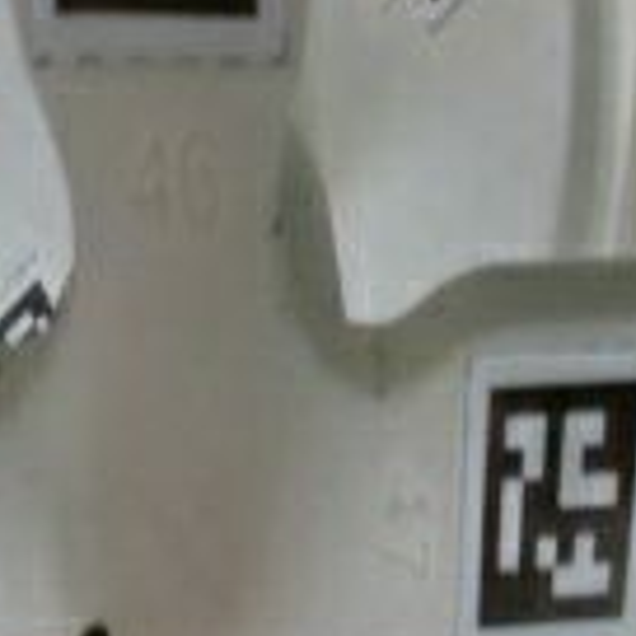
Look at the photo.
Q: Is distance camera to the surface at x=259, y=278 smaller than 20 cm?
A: yes
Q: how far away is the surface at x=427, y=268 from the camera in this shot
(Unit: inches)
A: Approximately 7.9 in.
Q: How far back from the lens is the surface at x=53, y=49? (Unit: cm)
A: Its depth is about 7.4 cm.
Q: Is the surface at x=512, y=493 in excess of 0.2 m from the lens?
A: no
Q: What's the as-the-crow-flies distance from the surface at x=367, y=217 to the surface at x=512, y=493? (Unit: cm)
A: Best guess: 11.2 cm.
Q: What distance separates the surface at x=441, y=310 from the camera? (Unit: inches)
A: Somewhere near 3.4 in.
